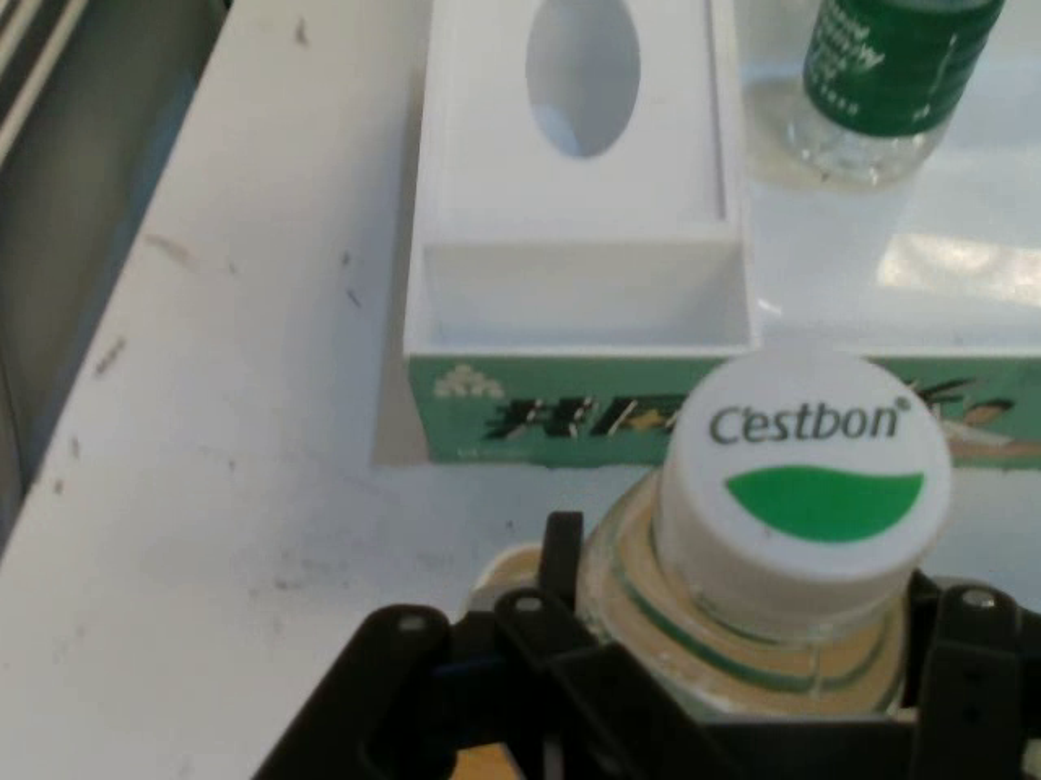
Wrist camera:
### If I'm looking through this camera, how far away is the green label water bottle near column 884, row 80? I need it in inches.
14.1 inches or so.

